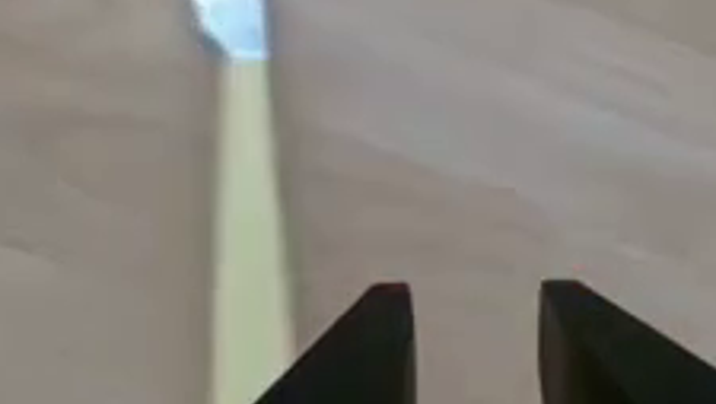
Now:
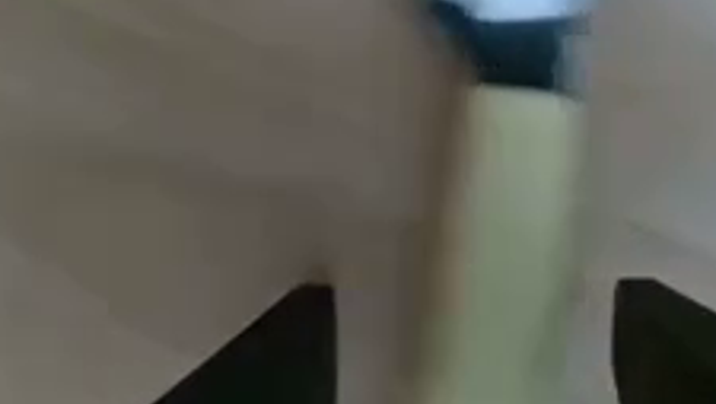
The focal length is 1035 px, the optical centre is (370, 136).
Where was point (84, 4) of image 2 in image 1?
[41, 72]
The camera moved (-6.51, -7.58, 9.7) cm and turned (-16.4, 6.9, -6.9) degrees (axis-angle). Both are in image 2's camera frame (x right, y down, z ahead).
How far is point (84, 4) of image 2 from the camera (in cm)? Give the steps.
Same point in image 1: (41, 72)
Lens distortion: small
Without the rotation = (41, 72) rotated by (16.4, -6.9, 6.9) degrees = (-101, -304)
Shift in y = -304 - 4 = -308 px
Pixels from centre = -304 - 136 = -440 px
Depth = (focal length · move down - pixels from centre · move ahead) / shift = (1035 · (-7.58) - (-440) · 9.7) / (-308) = (-7845.3 - (-4268)) / (-308) = -3577.3 / (-308) = 11.6 cm
